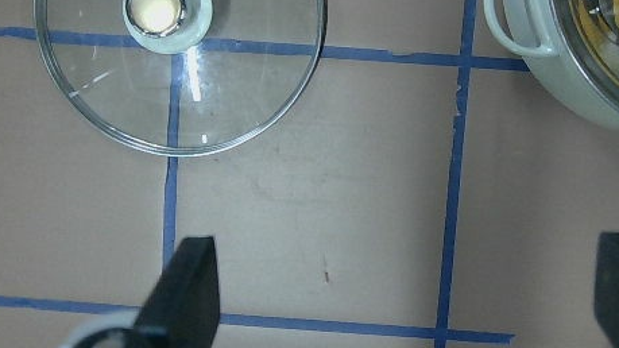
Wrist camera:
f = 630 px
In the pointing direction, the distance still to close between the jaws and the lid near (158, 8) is 30.6 centimeters.
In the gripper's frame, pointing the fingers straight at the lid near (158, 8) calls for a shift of 16.4 centimeters to the left and 4.0 centimeters up.
